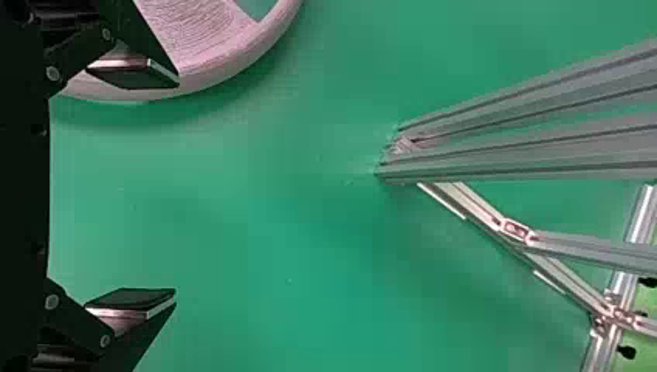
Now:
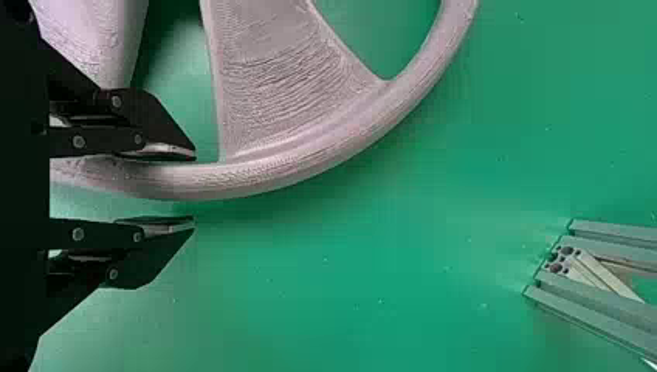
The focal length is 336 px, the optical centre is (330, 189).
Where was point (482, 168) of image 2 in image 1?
[336, 88]
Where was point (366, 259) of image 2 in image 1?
[261, 152]
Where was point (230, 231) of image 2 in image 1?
[156, 134]
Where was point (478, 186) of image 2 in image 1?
[334, 101]
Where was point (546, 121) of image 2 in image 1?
[376, 57]
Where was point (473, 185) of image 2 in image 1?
[331, 100]
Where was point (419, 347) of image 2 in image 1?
[305, 213]
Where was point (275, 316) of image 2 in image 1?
[197, 196]
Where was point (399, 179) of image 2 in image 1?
[278, 95]
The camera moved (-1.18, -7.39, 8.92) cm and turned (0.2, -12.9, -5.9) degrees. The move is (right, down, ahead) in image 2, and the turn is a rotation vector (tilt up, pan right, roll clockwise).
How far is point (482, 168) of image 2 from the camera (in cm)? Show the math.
In image 1: (336, 88)
Lens distortion: small
Without the rotation = (336, 88) rotated by (-0.2, 12.9, 5.9) degrees = (424, 91)
Disparity in y = 91 - 168 = -77 px
Pixels from centre = 91 - 189 = -98 px
Depth = (focal length * move down - pixels from centre * move ahead) / disparity = (336 * (-7.39) - (-98) * 8.92) / (-77) = (-2483.04 - (-874.16)) / (-77) = -1608.88 / (-77) = 20.9 cm
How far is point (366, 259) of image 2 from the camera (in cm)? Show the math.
In image 1: (261, 152)
Lens distortion: small
Without the rotation = (261, 152) rotated by (-0.2, 12.9, 5.9) degrees = (341, 151)
Disparity in y = 151 - 259 = -108 px
Pixels from centre = 151 - 189 = -38 px
Depth = (focal length * move down - pixels from centre * move ahead) / disparity = (336 * (-7.39) - (-38) * 8.92) / (-108) = (-2483.04 - (-338.96)) / (-108) = -2144.08 / (-108) = 19.9 cm
